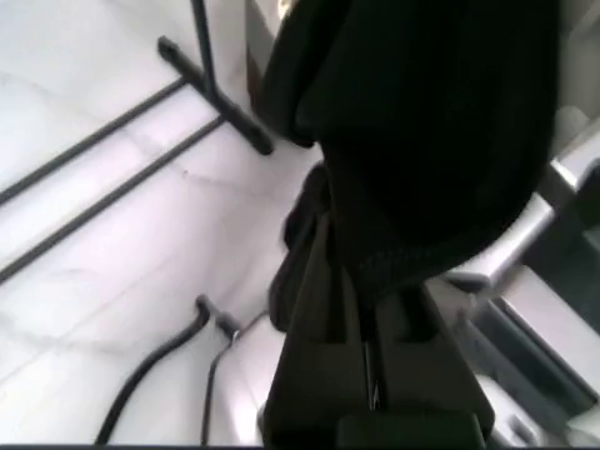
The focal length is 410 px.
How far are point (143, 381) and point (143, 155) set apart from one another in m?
0.487

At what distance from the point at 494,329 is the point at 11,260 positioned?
2.875ft

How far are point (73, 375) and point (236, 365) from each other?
0.396 metres

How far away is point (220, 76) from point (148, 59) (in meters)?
0.185

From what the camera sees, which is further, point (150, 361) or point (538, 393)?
point (150, 361)

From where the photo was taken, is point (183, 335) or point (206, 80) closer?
point (183, 335)

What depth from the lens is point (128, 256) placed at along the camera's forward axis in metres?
0.850

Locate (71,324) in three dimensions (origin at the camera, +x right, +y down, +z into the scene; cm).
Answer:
(-43.5, 19.1, 79.0)

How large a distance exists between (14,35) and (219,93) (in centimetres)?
52.9

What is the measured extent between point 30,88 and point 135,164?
1.056ft

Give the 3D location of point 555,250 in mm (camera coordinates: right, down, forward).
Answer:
(276, 28, 423)

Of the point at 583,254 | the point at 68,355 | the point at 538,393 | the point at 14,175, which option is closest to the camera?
the point at 538,393

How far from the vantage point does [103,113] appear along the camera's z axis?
3.171 ft

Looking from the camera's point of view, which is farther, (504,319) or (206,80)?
(206,80)

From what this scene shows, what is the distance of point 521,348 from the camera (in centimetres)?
38.4

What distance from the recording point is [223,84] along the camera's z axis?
1.036 m

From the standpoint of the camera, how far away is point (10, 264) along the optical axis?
819 millimetres

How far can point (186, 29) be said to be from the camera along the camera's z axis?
3.558 ft

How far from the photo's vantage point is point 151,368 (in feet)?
2.541

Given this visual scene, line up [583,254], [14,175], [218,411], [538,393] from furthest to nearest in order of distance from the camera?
1. [14,175]
2. [218,411]
3. [583,254]
4. [538,393]

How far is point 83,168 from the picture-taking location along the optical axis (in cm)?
90.9

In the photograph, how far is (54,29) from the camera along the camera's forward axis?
1037 mm

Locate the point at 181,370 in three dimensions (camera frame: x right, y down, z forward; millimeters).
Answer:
(-223, 278, 779)
